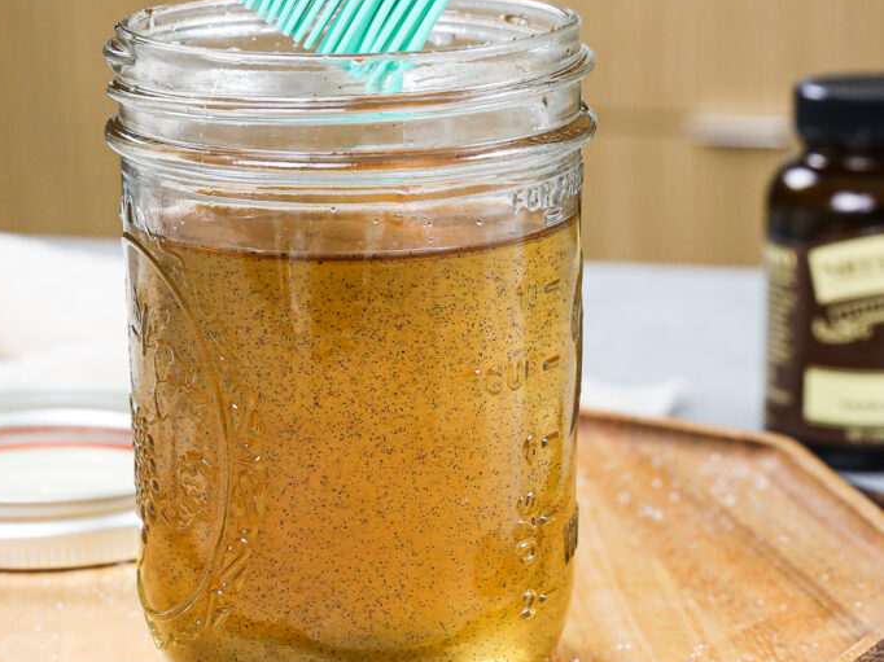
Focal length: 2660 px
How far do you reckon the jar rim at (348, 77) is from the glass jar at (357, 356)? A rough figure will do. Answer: Approximately 5 centimeters.
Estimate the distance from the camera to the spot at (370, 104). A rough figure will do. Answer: Roughly 48 centimeters.
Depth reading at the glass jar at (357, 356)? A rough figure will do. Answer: About 49 centimeters from the camera.
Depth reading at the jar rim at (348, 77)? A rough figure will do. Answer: 49 centimeters or so.
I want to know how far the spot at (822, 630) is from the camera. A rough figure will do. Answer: It's 55 centimeters away.
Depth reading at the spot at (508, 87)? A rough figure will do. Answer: 50 centimeters from the camera.
